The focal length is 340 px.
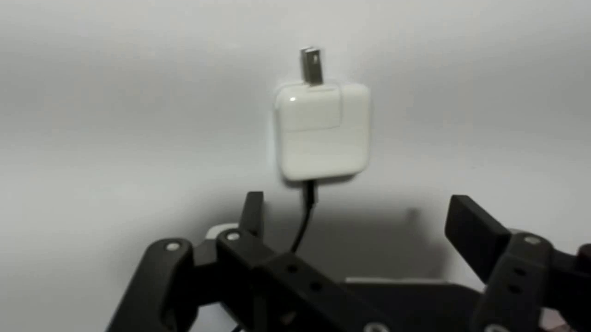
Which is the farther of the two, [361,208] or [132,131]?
[361,208]

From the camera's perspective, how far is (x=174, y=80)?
0.551 ft

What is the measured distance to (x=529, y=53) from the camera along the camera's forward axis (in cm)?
19.8

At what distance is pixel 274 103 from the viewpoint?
180mm

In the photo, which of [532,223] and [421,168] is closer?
[421,168]

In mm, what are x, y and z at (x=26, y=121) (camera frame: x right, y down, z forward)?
(-129, -22, 162)

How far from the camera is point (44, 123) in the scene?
0.164m

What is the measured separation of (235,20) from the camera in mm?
163

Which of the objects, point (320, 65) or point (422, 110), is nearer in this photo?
point (320, 65)

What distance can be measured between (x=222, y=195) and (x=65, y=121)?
85 mm

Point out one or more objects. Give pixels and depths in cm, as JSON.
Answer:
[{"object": "square white plastic power adapter", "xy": [325, 134], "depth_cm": 17.4}]

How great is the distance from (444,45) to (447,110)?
0.124 ft

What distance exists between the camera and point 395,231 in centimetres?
22.8

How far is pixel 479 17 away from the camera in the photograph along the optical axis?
18.4 cm

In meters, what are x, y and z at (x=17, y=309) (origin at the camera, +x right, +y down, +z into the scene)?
(-0.163, 0.083, 0.199)

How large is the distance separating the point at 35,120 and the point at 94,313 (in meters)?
0.122

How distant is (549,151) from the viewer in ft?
0.743

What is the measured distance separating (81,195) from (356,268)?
17.3 cm
